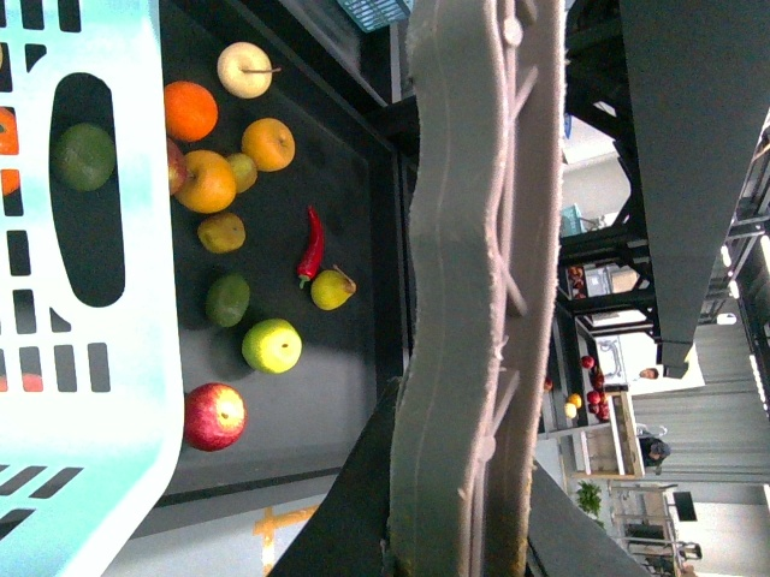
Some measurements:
the dark green fruit near (229, 295)_width:
50mm
the dark green fruit near (229, 295) longest dimension:
71mm
